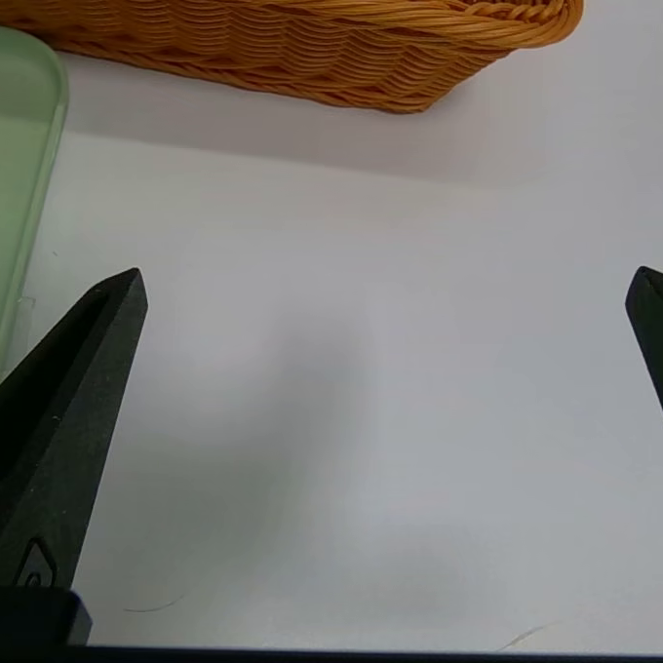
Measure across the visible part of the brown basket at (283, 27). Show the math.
Physical size ≈ 23.7 cm
Edge pixels: (38, 36), (565, 36)
Size in pixels = 565 − 38 = 527 px
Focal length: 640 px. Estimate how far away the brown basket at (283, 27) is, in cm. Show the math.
Depth = focal length × physical size ÷ size in pixels = 640 × 23.7 ÷ 527 = 28.8 cm
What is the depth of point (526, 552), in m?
0.248
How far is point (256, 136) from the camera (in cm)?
31.3
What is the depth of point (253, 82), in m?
0.316
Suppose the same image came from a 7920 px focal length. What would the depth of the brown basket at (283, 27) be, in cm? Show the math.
Depth = focal length × physical size ÷ size in pixels = 7920 × 23.7 ÷ 527 = 356.2 cm
